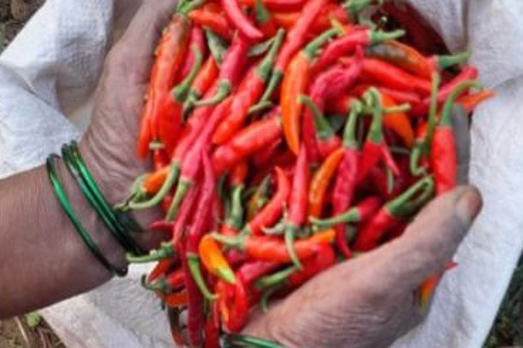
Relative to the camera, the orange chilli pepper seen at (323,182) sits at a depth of 0.713 m.
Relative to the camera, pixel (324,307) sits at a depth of 0.672 m.
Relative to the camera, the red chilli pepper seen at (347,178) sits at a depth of 0.708 m.
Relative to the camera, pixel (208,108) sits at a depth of 0.739 m.
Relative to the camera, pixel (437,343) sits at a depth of 0.806 m.
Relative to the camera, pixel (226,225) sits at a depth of 0.730 m.
